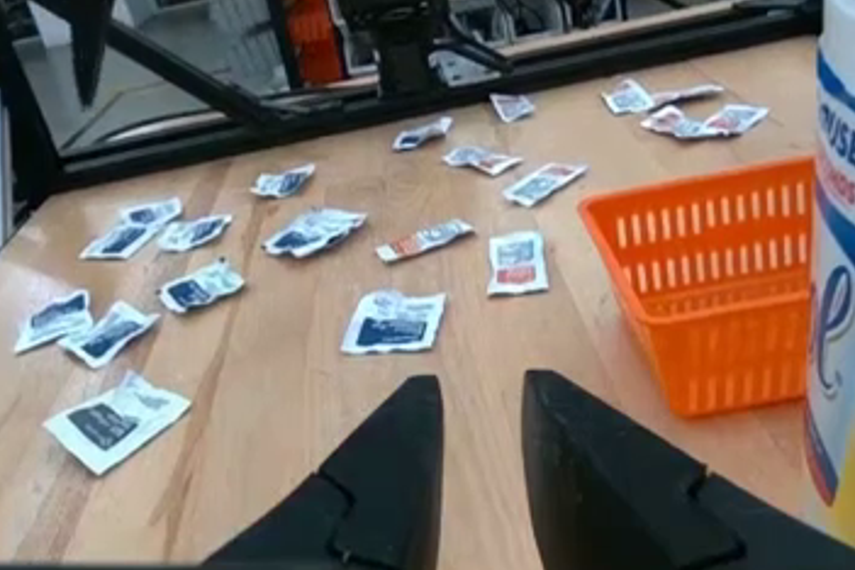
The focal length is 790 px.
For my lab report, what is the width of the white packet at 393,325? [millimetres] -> 47 mm.
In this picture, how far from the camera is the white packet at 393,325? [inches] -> 16.3 in.
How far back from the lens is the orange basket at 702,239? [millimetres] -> 373 mm.
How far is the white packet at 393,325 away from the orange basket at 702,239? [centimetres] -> 15.8 cm.
